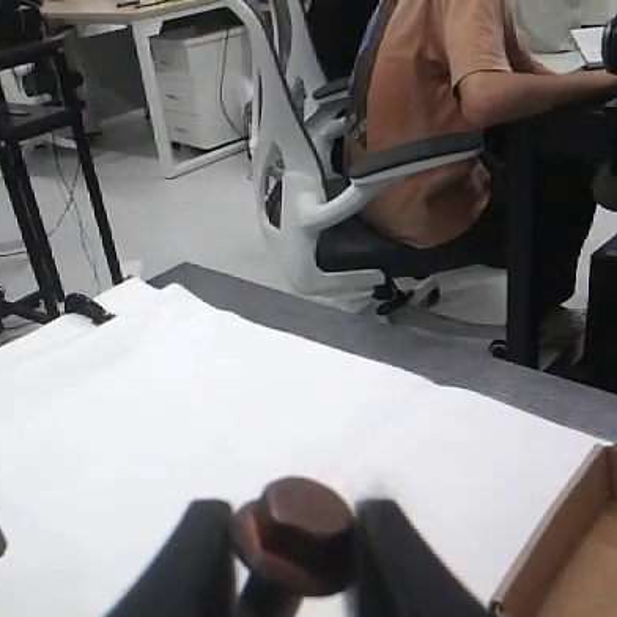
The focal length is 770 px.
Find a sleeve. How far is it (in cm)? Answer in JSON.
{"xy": [474, 24], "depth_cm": 130.1}
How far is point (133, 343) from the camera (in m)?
0.750
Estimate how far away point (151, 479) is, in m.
0.569
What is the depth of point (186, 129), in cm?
363.7
